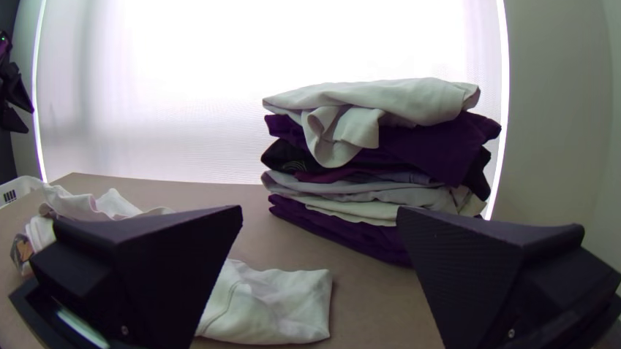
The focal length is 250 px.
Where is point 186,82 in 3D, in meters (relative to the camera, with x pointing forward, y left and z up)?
(0.594, 0.344, 0.244)

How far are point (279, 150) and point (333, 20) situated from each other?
1.264 ft

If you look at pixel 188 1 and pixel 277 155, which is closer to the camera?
pixel 277 155

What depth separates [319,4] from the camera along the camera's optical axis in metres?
0.52

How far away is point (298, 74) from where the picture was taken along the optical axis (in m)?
0.59

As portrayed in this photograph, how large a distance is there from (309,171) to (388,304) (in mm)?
220

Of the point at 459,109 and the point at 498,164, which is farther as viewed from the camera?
the point at 498,164

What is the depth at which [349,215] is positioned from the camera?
12.63 inches

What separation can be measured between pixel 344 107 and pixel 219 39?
18.50 inches

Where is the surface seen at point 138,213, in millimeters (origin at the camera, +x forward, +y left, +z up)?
(387, 321, -81)

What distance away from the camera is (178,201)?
1.591 feet

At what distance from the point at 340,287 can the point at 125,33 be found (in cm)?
88.4

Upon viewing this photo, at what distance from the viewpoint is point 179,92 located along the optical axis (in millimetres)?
602

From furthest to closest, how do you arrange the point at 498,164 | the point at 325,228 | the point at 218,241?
the point at 498,164 → the point at 325,228 → the point at 218,241

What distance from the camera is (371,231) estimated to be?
297 mm

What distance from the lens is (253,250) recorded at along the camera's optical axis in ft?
1.11

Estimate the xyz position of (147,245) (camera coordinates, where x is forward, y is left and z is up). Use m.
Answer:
(0.051, 0.040, -0.019)

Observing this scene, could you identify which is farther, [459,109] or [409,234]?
[459,109]

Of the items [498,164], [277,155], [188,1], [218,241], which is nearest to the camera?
[218,241]

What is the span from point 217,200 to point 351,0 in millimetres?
575

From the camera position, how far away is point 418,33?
54.0cm

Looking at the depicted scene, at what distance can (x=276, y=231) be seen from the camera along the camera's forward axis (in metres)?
0.38

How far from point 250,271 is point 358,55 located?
53.8cm
